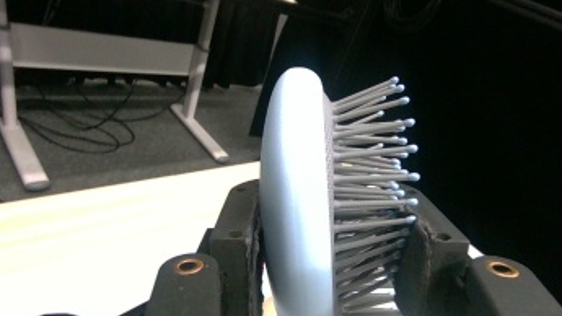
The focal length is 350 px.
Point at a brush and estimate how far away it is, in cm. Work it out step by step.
Position in the image: (341, 183)
Opposite edges: (262, 223), (408, 231)
Span in the image = sqrt((408 - 262)^2 + (231 - 223)^2) = 146 px
Physical span ≈ 3.7 cm
Distance from the camera = focal length * physical span / span in the image = 350 * 3.7 / 146 = 8.9 cm
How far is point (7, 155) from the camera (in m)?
1.227
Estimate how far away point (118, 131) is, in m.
1.528
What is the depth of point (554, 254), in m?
1.045
